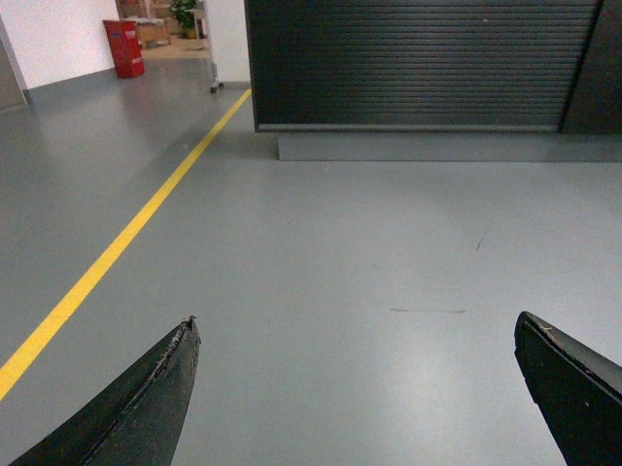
Quick one: the surface at (589, 373) nearer the lens than the surface at (38, 359)?
Answer:
Yes
Can you tell me which is farther away, the surface at (526, 316) or the surface at (496, 65)?
Answer:
surface at (496, 65)
How do the surface at (470, 58) and the surface at (187, 401) compare, which is closer to the camera?
Answer:
surface at (187, 401)
Can you tell how far the surface at (421, 385) is from the camera (centimetres)?
Answer:
76.4
Calculate the distance from the surface at (421, 385) to the surface at (470, 58). I need it in centimetres.
Answer:
134.3
